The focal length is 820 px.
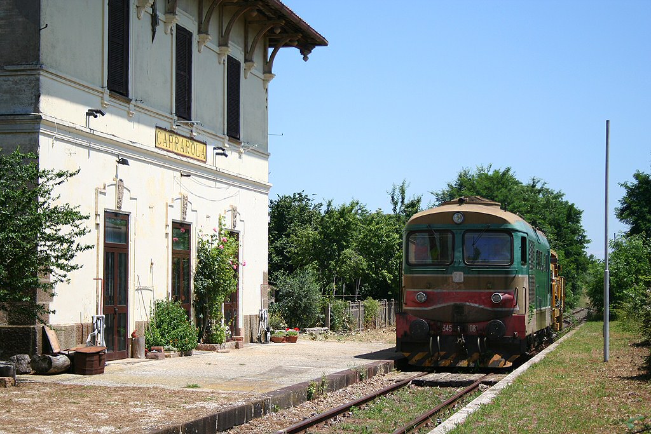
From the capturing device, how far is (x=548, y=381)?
14.0 metres

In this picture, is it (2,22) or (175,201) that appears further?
(175,201)

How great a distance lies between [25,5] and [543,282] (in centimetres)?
1404

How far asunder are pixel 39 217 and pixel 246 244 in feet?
35.9

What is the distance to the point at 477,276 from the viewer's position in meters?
16.9

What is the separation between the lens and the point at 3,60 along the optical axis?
1412 cm

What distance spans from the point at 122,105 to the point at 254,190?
689 cm

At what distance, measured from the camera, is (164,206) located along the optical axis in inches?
712

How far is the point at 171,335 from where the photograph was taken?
57.5ft

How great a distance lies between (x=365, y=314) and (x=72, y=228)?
18.8m

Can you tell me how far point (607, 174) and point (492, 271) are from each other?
3212 mm

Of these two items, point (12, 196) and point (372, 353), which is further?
point (372, 353)

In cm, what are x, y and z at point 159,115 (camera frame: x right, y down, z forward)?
(-362, -220, 1777)

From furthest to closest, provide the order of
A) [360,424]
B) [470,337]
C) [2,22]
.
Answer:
[470,337], [2,22], [360,424]

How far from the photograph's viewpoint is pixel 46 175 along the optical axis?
12125 millimetres

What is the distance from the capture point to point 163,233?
59.1ft

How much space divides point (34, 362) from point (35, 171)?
336cm

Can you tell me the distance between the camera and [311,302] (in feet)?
90.1

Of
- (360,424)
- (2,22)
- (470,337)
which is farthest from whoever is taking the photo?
(470,337)

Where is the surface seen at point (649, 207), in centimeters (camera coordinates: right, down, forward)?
(2069, -61, 5216)

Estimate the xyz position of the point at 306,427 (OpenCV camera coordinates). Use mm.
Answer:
(-245, 2663, 10305)

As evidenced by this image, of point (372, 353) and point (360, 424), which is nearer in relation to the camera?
point (360, 424)

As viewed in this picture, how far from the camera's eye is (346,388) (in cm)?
1424
